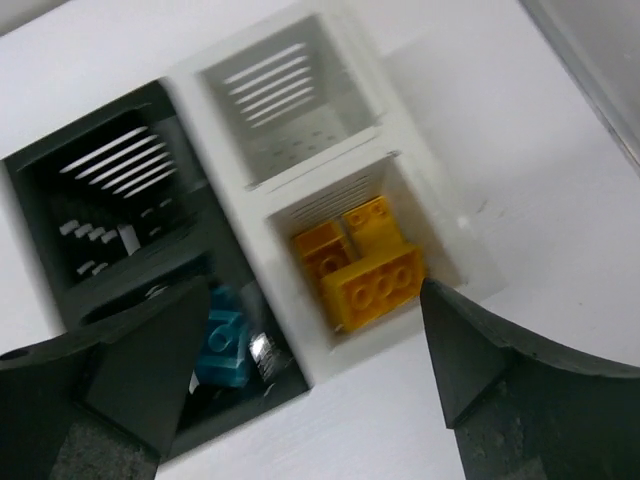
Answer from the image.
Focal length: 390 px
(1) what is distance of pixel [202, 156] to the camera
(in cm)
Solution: 20.8 centimeters
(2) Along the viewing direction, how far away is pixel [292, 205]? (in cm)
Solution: 20.2 centimeters
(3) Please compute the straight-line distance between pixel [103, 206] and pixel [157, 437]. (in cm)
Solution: 21.7 centimeters
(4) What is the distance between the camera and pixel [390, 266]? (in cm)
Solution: 24.4 centimeters
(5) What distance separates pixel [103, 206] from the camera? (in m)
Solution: 0.276 meters
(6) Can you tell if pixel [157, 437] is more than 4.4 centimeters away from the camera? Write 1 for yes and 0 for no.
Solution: 1
